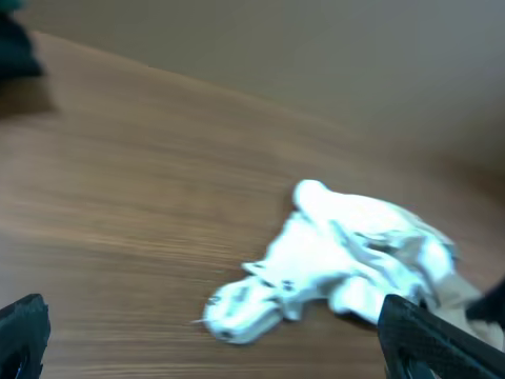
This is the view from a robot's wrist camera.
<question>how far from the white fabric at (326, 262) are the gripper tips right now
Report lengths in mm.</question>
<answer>~229 mm</answer>
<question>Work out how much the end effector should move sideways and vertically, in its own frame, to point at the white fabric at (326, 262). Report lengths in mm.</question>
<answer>97 mm to the right / 117 mm down</answer>
